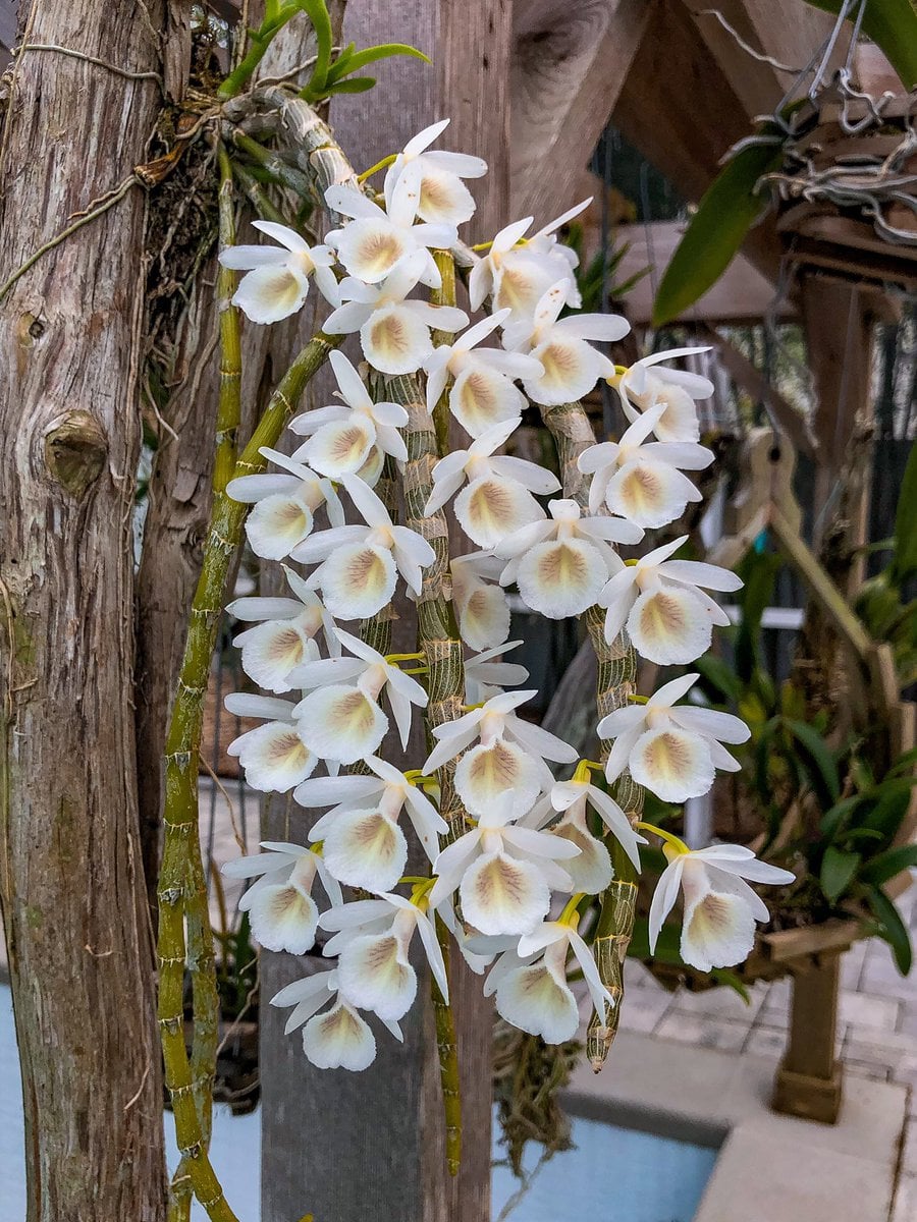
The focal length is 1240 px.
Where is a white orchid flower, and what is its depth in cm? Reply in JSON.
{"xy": [365, 557], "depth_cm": 58.1}
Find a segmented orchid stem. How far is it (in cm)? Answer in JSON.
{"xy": [439, 688], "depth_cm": 58.3}
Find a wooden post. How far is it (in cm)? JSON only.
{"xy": [812, 1044], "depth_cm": 171.3}
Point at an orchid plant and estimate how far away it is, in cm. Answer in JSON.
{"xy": [521, 548], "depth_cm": 56.8}
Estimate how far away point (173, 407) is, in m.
0.82
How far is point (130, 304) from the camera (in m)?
0.77
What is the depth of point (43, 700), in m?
0.74
